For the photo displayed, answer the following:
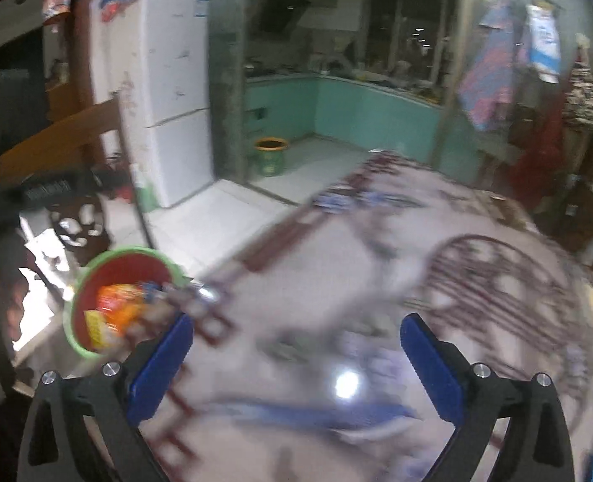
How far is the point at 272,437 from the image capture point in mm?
180

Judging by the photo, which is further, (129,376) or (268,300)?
(268,300)

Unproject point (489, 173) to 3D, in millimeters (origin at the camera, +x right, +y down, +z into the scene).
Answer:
(867, -306, 891)

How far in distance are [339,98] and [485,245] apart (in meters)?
2.549

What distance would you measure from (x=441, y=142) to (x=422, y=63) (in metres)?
2.096

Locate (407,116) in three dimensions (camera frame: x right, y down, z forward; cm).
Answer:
(108.1, -122.3, 214.7)

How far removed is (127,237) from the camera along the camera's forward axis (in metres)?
1.419

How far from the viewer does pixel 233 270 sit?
32.4 cm

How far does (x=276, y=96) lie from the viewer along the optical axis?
80.19 inches

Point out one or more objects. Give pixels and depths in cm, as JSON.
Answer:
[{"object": "patterned tablecloth", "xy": [379, 264], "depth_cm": 35.3}, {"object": "small green-and-yellow bin", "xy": [270, 155], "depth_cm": 191.8}, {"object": "white fridge", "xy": [169, 87], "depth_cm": 119.7}]

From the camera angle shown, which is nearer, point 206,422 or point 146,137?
point 206,422

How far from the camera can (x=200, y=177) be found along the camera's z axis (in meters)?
1.780

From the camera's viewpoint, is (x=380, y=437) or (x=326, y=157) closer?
(x=380, y=437)

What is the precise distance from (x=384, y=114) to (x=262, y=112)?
122.7 centimetres

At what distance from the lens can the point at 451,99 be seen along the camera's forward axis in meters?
0.824

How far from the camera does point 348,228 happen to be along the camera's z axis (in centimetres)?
40.9

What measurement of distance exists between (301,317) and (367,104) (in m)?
2.627

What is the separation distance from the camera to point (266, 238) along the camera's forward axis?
37.5cm
